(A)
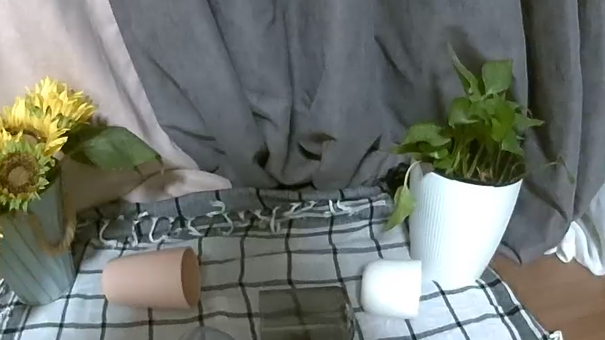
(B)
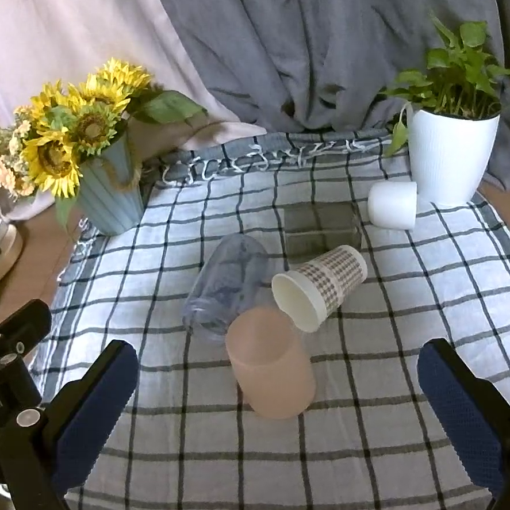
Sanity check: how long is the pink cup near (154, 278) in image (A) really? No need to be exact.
109 mm.
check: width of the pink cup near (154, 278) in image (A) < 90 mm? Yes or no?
Yes.
